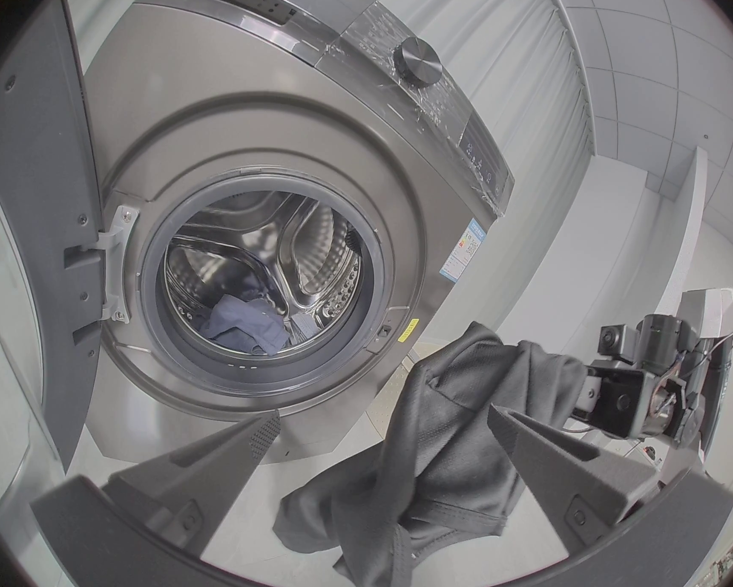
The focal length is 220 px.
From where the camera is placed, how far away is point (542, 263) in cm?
199.3

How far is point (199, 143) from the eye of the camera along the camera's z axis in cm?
14.8

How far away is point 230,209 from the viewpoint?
416 mm

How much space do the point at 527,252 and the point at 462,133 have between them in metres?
2.010

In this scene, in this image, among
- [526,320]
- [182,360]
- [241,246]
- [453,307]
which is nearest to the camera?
[182,360]

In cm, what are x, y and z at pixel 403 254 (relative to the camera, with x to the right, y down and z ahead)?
(5.5, -5.8, 31.9)

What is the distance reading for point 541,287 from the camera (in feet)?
6.468

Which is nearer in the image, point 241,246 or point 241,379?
point 241,379

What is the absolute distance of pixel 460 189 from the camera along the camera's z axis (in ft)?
0.950

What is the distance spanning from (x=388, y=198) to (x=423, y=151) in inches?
2.83

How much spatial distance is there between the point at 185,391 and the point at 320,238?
445 mm

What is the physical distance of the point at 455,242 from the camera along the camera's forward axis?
1.128 ft

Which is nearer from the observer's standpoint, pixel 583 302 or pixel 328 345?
pixel 328 345

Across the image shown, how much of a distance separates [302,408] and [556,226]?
107.25 inches

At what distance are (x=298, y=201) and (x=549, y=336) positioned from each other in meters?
2.529

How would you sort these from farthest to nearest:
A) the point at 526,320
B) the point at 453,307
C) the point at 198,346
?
1. the point at 526,320
2. the point at 453,307
3. the point at 198,346

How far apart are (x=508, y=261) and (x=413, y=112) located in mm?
1812

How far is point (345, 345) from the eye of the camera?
1.199ft

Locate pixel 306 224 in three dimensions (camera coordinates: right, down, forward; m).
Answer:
(-0.149, -0.170, 0.523)

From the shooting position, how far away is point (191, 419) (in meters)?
0.278

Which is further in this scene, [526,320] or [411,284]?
[526,320]

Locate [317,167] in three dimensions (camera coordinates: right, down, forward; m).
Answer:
(-0.052, -0.132, 0.212)

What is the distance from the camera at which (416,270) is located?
0.345m
